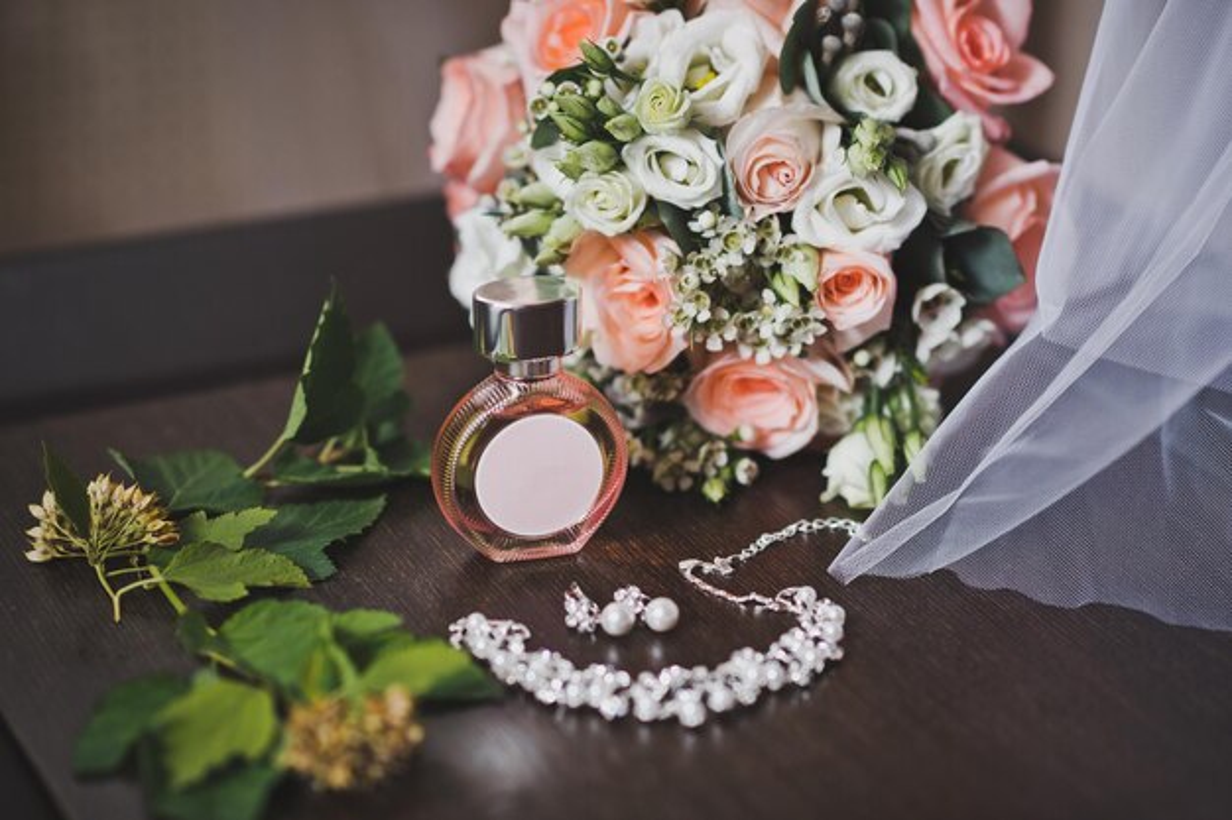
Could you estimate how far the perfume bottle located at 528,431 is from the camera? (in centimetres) 71.7
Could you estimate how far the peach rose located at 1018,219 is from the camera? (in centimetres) 77.6
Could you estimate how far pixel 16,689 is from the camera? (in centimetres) 66.4
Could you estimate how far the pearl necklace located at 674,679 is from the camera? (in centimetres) 66.1
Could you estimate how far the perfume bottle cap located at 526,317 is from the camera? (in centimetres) 69.6
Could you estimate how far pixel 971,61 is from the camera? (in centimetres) 76.4
